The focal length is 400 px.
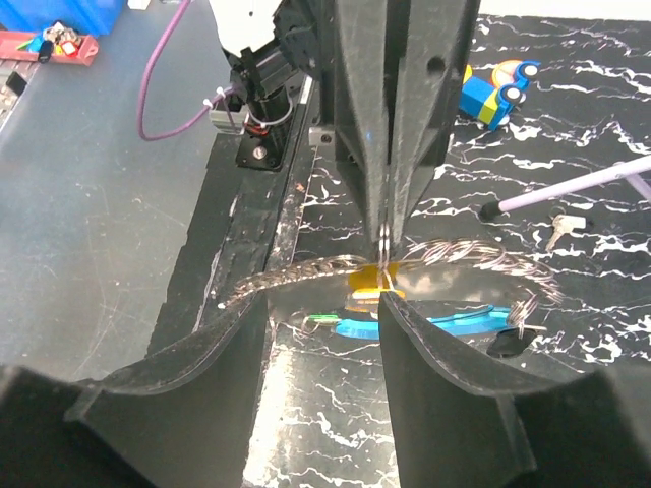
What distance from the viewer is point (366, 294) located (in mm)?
170

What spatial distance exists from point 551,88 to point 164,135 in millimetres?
591

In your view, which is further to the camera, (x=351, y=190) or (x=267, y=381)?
(x=267, y=381)

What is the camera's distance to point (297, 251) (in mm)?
526

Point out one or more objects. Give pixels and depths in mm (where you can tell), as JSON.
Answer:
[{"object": "yellow key", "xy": [368, 284], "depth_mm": 169}, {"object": "silver key", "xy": [557, 230], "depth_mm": 501}, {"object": "blue key", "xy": [472, 322]}]

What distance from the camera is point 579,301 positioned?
469 millimetres

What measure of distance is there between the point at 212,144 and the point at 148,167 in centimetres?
10.3

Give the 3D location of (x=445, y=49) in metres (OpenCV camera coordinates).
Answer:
(0.048, -0.080, 0.160)

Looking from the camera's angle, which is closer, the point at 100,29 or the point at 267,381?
the point at 267,381

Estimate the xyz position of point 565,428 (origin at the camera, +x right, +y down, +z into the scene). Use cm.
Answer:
(2.4, 1.8, 4.0)

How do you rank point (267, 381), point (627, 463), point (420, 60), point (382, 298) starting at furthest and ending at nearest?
1. point (267, 381)
2. point (420, 60)
3. point (382, 298)
4. point (627, 463)

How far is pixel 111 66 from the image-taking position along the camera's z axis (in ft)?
2.27

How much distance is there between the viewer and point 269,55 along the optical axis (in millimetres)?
474

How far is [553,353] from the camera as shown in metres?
0.45

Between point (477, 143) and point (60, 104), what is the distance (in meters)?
0.68

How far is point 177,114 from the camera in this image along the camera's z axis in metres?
0.64

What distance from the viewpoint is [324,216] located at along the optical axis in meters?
0.54

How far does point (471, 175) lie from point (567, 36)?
0.31 meters
